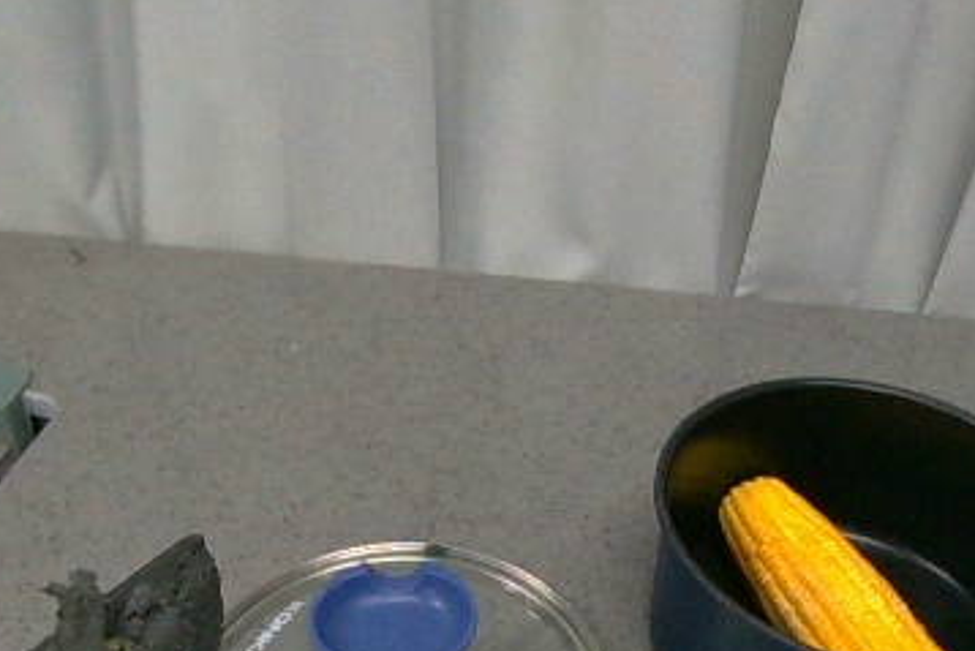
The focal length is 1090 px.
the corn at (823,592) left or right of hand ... right
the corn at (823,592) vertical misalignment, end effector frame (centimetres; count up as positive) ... -20.7
